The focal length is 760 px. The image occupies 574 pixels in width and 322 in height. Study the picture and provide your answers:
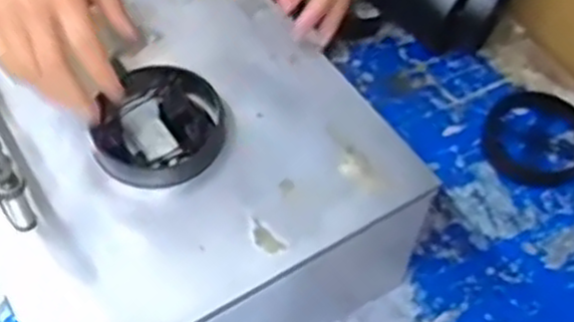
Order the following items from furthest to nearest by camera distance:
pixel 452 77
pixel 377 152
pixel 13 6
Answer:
pixel 452 77, pixel 377 152, pixel 13 6

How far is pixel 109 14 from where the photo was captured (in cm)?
53.6

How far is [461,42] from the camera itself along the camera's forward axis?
0.823 metres

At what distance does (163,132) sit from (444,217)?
0.914 ft

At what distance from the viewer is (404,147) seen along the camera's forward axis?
568 millimetres

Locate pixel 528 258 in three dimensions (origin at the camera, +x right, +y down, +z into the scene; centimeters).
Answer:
(21.6, 8.9, 70.4)

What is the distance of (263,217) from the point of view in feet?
1.739

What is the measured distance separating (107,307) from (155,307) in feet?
0.106

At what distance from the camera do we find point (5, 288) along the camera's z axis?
504 mm

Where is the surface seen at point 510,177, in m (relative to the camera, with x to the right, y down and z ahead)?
(0.212, 0.017, 0.754)

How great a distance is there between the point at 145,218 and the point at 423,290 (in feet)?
0.895

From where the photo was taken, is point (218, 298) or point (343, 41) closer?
point (218, 298)

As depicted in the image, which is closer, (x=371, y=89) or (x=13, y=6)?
(x=13, y=6)

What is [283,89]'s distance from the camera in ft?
1.961

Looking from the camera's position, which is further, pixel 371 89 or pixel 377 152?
pixel 371 89

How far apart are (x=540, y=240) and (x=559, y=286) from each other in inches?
1.87

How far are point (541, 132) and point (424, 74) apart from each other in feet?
0.428

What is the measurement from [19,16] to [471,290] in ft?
1.448

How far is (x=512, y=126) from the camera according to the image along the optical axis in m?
0.788

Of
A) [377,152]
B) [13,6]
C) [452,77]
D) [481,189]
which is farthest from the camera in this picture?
[452,77]

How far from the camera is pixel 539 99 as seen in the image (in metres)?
0.802

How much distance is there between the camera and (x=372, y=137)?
57.2 cm

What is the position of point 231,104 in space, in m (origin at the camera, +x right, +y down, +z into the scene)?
(-0.045, -0.044, 0.594)
